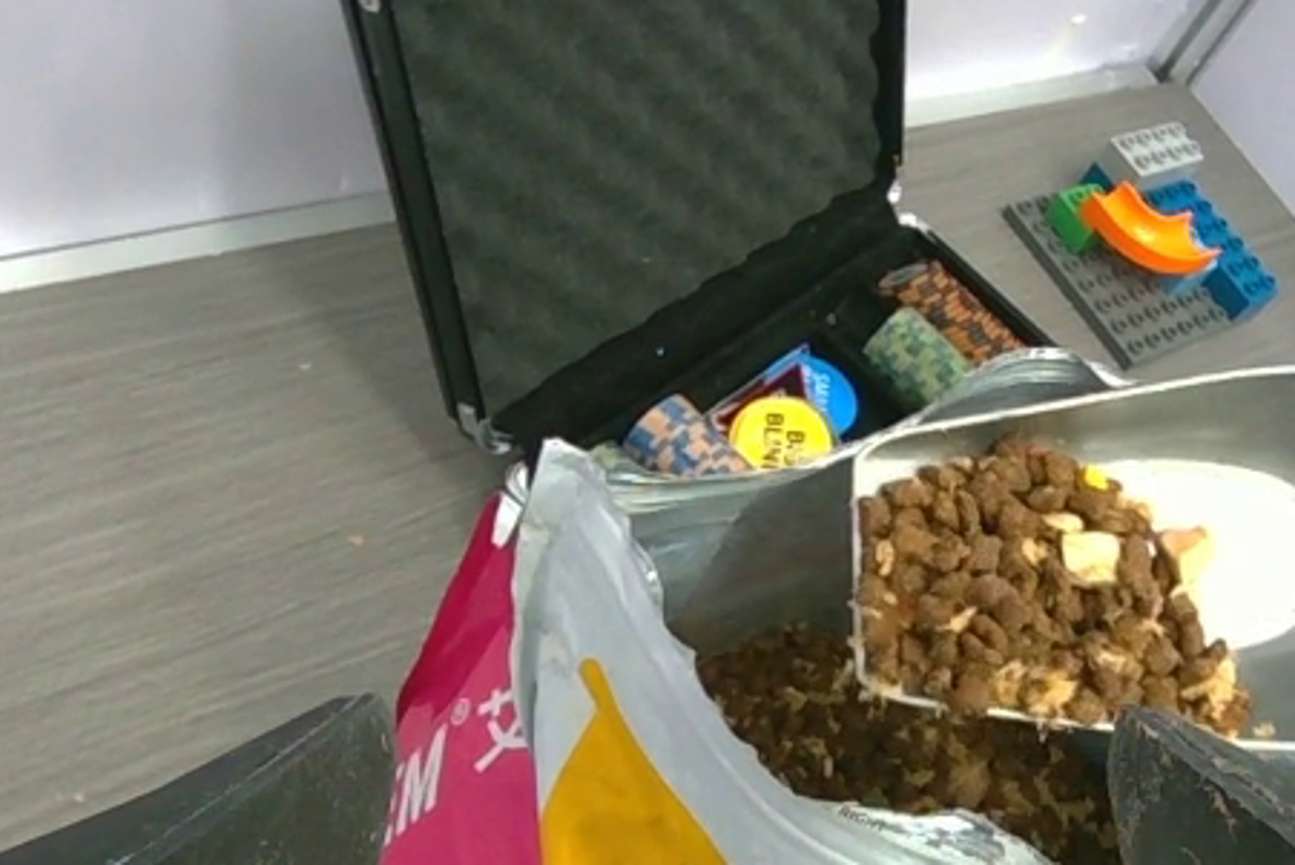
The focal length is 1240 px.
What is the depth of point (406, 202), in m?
0.451
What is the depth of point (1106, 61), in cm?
90.1
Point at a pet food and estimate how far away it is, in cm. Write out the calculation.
Location: (1026, 607)
Opposite edges: (860, 565), (1186, 594)
Size in the image = √((1186 - 860)² + (594 - 565)²) = 327 px
Actual size ≈ 7.0 cm
Depth = focal length · actual size / size in the image = 1240 · 7.0 / 327 = 26.5 cm
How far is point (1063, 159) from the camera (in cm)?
82.0
